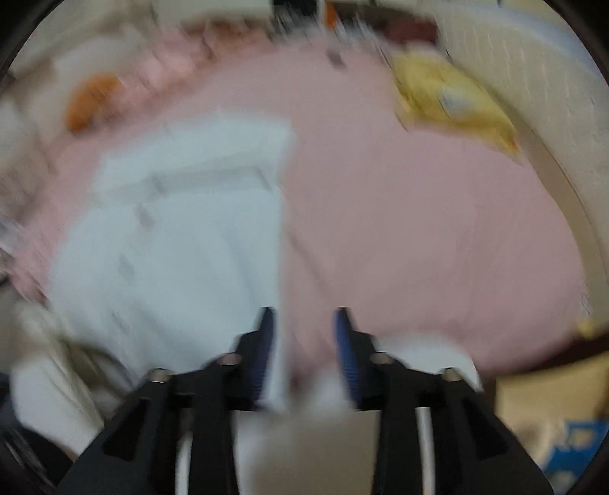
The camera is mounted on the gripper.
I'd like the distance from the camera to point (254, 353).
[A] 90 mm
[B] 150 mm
A
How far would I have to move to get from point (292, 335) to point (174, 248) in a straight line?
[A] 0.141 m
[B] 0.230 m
B
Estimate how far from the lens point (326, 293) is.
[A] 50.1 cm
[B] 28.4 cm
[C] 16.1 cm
B
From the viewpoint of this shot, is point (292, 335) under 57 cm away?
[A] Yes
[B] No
A
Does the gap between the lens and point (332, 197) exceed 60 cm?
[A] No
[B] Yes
A
